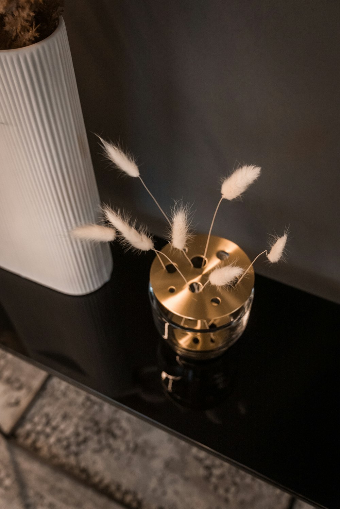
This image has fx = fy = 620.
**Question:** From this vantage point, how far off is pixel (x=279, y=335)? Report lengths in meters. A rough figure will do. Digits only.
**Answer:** 0.62

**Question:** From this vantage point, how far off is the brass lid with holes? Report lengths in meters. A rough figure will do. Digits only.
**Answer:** 0.55

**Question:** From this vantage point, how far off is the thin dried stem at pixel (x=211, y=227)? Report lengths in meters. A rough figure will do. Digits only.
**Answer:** 0.57

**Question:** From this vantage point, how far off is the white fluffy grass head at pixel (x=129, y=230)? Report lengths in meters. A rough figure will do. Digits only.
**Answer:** 0.52

